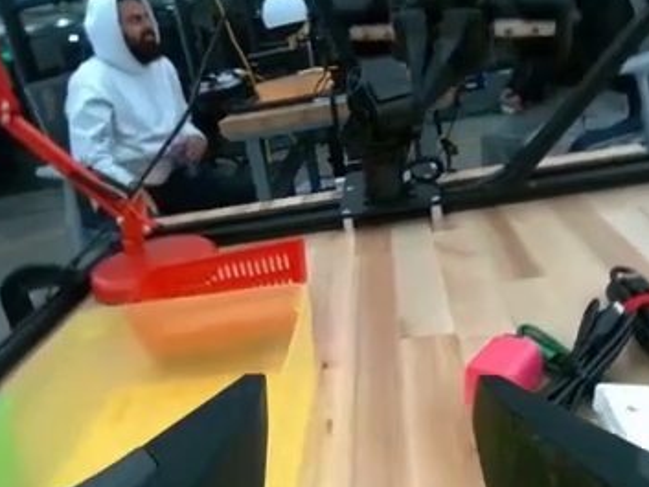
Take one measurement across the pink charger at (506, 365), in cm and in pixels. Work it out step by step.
True size: about 4.9 cm
Edge pixels: (466, 377), (542, 355)
Size in pixels = sqrt((542 - 466)^2 + (377 - 355)^2) = 79 px
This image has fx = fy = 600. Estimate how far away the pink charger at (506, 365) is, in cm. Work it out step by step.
Distance from the camera = focal length * true size / size in pixels = 600 * 4.9 / 79 = 37.2 cm
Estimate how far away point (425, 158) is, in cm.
75.2
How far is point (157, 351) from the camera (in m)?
0.477
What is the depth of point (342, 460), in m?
0.357
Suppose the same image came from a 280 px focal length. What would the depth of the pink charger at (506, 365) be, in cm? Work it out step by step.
Distance from the camera = focal length * true size / size in pixels = 280 * 4.9 / 79 = 17.4 cm
